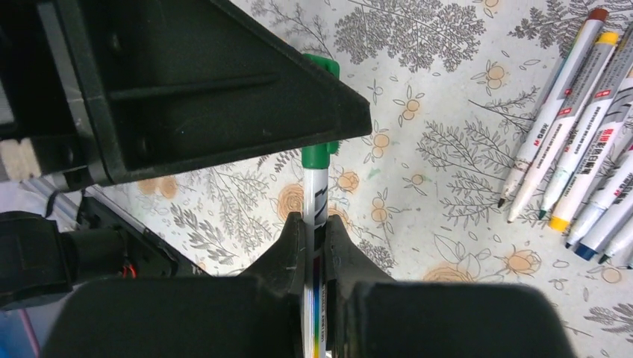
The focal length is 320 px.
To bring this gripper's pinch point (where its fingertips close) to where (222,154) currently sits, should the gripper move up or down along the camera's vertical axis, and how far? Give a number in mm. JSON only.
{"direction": "up", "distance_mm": 27}

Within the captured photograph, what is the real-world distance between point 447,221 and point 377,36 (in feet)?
0.52

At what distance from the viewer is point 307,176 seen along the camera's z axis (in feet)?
0.44

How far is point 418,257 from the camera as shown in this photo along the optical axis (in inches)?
9.84

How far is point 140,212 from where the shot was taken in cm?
40.0

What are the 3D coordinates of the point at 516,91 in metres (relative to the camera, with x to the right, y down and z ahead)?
(0.137, -0.064, 0.222)

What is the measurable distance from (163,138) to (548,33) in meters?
0.25

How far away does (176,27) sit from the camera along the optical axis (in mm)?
95

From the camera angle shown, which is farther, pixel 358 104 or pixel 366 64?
pixel 366 64

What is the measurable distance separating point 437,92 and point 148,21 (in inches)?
8.18

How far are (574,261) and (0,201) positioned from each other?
778 mm

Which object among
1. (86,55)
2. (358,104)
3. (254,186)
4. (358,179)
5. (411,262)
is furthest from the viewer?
(254,186)

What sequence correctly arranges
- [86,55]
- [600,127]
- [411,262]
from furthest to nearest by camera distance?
[411,262] > [600,127] > [86,55]

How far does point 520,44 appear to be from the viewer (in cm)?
22.1

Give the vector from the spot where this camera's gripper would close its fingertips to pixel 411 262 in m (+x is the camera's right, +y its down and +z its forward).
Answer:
(0.073, 0.044, 0.103)

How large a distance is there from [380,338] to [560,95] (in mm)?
238

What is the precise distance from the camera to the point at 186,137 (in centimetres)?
10.0

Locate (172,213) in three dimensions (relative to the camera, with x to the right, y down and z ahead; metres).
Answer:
(-0.170, 0.036, 0.374)

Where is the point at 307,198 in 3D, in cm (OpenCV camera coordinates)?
(-0.5, 0.7, 13.7)

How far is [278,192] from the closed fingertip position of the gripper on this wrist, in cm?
16.4

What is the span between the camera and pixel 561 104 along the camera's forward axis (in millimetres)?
204

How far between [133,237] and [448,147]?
1.201 ft

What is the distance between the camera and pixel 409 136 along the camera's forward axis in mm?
254

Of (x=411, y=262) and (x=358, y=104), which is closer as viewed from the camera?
(x=358, y=104)

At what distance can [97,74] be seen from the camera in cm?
8.1

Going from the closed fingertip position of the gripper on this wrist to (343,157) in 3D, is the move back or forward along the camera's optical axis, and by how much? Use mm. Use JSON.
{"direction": "forward", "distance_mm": 130}

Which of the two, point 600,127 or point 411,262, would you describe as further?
point 411,262
